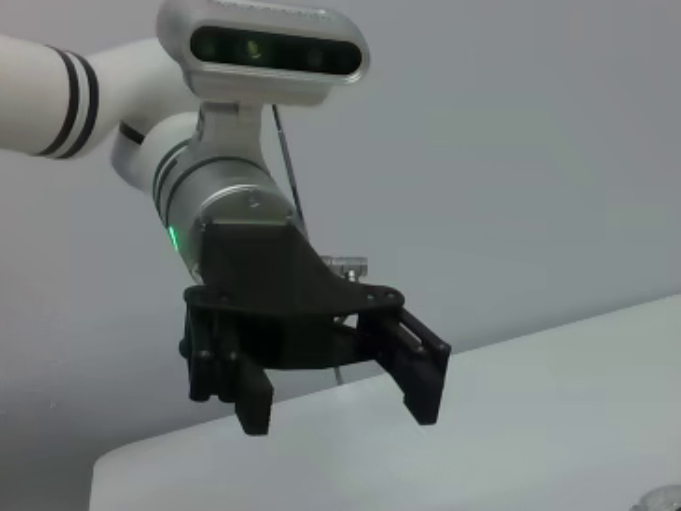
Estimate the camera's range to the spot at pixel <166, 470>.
0.808m or so.
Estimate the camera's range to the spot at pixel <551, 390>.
0.793m or so.
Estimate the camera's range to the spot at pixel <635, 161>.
0.933m or so.
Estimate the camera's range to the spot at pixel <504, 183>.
0.914m or so.
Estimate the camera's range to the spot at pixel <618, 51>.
0.913m or so.
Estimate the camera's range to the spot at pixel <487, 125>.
0.903m or so.
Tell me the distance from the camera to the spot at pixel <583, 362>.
0.835m or so.
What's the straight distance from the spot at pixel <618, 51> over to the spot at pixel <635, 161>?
Estimated: 0.092m.
